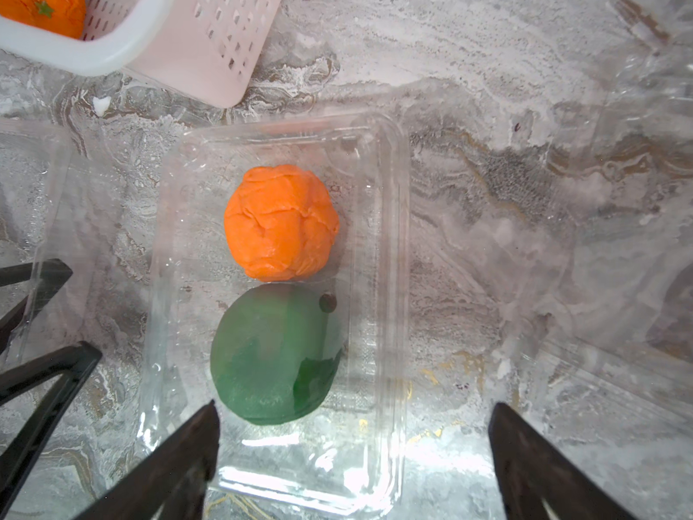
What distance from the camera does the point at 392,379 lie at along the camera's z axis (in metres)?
0.187

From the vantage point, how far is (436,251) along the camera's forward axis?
18.6cm

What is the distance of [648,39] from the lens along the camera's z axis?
0.544 feet

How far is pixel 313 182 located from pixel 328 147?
60 millimetres

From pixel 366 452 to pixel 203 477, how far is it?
0.405 ft

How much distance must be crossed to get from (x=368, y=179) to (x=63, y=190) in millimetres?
283

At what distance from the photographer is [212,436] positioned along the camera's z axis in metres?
0.095

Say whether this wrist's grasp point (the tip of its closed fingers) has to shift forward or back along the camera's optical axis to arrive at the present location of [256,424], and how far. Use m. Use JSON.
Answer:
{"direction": "forward", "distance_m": 0.052}

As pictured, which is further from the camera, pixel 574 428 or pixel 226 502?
pixel 226 502

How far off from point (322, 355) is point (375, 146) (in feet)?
0.435

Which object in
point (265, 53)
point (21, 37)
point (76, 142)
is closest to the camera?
point (21, 37)

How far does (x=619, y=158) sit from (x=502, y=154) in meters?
0.062

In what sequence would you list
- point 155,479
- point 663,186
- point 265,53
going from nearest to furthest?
1. point 155,479
2. point 663,186
3. point 265,53

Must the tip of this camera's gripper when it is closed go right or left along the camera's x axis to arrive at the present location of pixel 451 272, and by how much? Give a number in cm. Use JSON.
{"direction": "right", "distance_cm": 6.4}

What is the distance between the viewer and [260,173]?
16.1cm

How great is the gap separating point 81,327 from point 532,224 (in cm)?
35.4

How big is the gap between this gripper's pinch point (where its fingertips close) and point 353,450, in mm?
113

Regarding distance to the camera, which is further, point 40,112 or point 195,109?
point 40,112

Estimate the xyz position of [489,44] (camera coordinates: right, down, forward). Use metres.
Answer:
(0.093, -0.132, 0.187)

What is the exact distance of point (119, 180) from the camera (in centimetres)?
25.3

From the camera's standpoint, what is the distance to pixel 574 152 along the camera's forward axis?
0.171 m

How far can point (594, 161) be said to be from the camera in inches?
6.62

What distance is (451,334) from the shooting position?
7.09 inches

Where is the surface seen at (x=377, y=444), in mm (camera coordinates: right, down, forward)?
(20, 108, 186)

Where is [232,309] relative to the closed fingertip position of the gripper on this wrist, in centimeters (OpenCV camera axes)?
(-6.3, -2.5, 6.1)

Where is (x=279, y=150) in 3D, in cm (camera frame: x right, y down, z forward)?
(-5.0, -7.7, 21.8)

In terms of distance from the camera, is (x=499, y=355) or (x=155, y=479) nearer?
(x=155, y=479)
